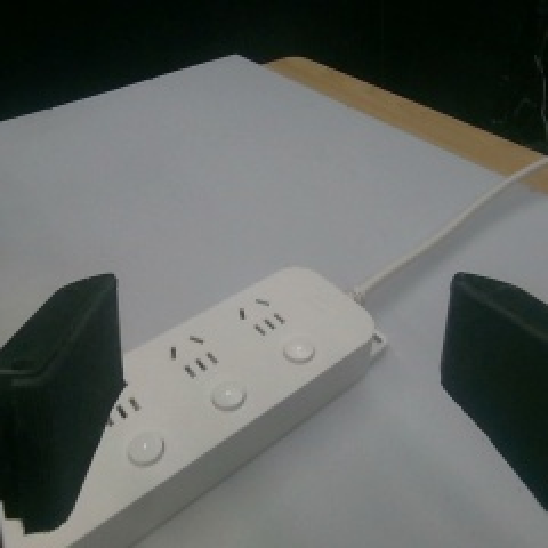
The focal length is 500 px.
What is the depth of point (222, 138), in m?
0.472
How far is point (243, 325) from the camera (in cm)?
25.4
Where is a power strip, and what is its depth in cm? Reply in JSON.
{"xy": [234, 377], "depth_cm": 23.0}
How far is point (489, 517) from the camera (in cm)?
21.1
